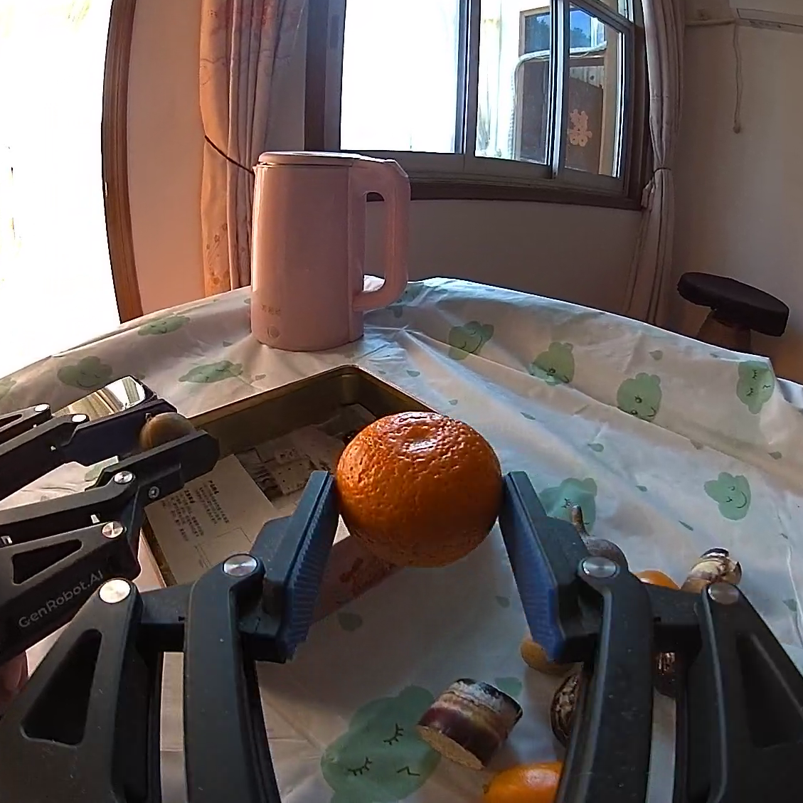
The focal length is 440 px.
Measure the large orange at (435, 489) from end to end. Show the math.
True size ≈ 4.2 cm
Opposite edges: (338, 489), (501, 489)
Apparent size = 501 - 338 = 163 px
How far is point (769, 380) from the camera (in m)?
0.32
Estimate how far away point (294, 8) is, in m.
0.77
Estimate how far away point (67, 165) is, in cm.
73.9
